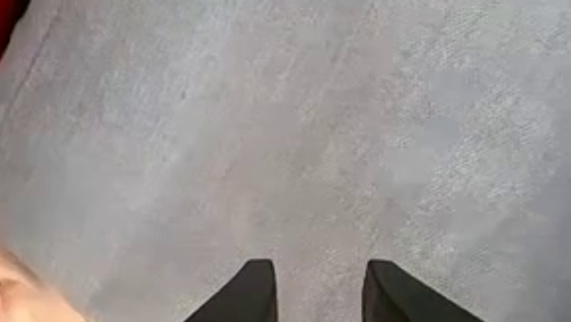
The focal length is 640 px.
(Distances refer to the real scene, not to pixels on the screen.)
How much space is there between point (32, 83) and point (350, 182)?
0.108 meters

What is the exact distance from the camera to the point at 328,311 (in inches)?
7.28

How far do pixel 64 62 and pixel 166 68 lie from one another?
36 millimetres

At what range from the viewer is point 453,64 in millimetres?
170

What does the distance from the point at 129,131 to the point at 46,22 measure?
45 millimetres

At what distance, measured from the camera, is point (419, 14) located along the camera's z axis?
17.1 centimetres

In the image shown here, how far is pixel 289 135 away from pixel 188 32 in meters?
0.043

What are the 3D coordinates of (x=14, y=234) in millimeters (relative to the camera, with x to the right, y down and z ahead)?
(-94, 25, 215)

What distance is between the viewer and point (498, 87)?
0.168 metres

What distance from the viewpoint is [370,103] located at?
180 mm

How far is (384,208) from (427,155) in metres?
0.019

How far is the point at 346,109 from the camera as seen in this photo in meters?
0.183

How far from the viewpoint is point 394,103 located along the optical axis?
7.00 inches

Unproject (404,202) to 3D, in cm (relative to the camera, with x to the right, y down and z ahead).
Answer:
(3.2, 1.2, 18.0)

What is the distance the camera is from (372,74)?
0.584 ft

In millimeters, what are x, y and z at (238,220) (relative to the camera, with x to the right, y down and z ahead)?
(-15, 18, 197)

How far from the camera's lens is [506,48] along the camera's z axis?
16.5 centimetres
